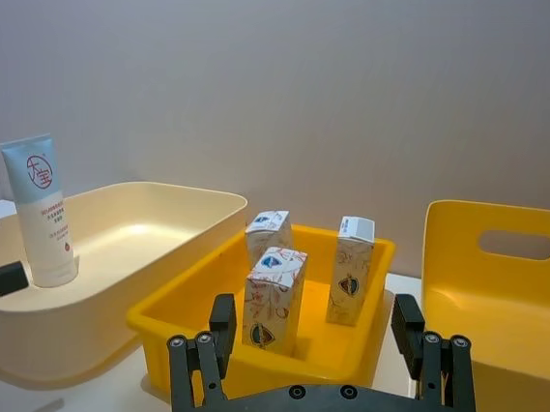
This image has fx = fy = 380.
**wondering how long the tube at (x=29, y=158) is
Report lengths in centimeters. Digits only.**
17.4

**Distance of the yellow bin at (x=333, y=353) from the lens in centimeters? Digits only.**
36.0

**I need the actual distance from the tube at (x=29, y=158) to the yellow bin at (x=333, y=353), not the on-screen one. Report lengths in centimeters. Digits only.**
38.5

